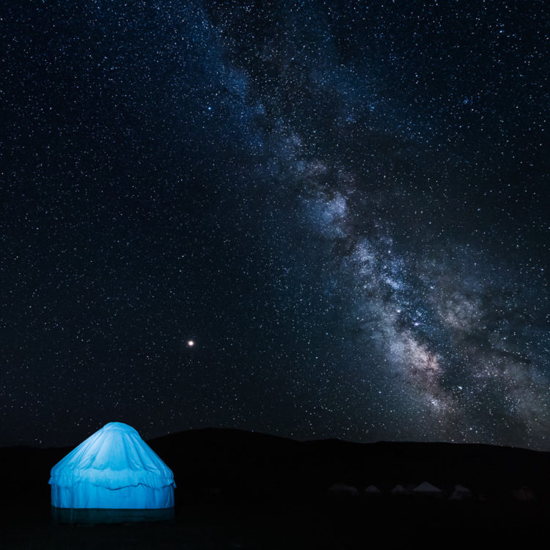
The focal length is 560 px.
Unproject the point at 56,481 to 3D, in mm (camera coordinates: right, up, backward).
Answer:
(-5748, -5439, -14719)

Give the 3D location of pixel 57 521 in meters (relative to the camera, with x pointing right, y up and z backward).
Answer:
(-5.63, -6.38, -14.48)

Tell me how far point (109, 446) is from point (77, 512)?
1.75 metres

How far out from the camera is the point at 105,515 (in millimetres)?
14141

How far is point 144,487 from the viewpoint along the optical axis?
14.7 m

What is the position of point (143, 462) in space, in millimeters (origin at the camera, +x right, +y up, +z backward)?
(-3570, -5081, -15148)

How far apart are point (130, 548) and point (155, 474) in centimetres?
430

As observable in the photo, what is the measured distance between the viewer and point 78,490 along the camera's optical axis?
14289 millimetres

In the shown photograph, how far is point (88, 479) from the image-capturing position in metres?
14.2

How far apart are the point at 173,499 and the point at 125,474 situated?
7.52ft

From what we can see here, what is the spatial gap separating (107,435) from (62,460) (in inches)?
59.2

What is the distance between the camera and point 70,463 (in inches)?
584

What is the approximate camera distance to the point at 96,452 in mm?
14906

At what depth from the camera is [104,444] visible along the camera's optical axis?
49.6 feet

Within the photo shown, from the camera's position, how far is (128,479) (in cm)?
1437

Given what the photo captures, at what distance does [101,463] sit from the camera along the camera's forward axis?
14.5 m

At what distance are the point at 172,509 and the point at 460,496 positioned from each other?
65.6 feet

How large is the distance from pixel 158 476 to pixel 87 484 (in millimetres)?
1807
